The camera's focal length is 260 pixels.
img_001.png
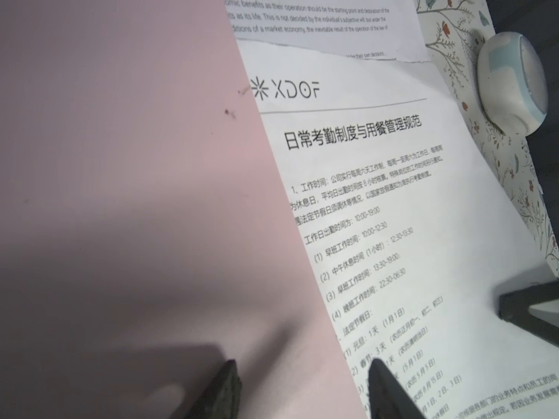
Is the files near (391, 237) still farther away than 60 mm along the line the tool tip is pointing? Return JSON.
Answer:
{"answer": true}
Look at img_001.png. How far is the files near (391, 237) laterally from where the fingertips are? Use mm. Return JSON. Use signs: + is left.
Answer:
{"left_mm": -57}
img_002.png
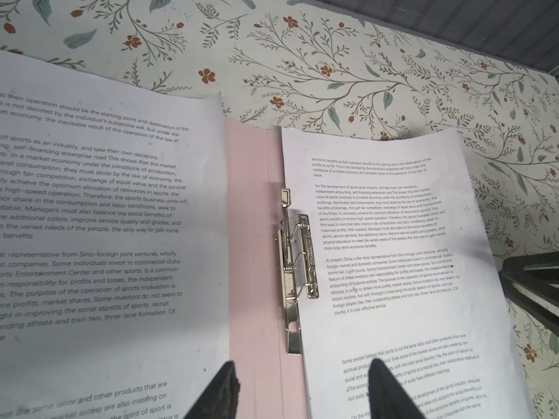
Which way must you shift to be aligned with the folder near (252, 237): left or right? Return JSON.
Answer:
{"answer": "left"}
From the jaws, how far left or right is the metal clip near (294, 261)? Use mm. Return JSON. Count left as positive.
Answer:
{"left_mm": 4}
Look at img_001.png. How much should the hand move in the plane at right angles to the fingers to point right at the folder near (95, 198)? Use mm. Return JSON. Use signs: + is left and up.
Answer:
{"left_mm": 62, "up_mm": 60}
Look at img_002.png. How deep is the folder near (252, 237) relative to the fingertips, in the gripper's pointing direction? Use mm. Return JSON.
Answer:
{"answer_mm": 136}
